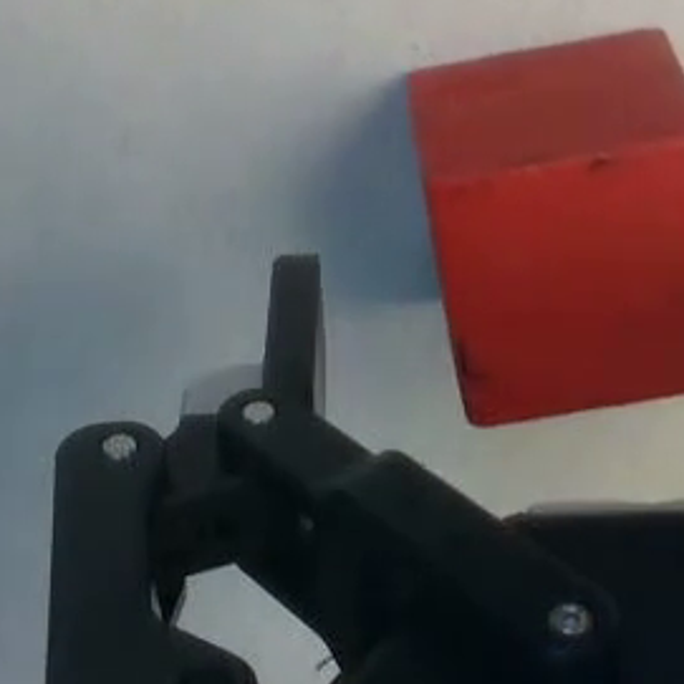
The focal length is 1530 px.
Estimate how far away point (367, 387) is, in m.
0.335
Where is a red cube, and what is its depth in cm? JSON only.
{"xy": [566, 155], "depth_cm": 25.4}
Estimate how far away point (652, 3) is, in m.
0.290
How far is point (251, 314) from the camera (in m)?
0.323
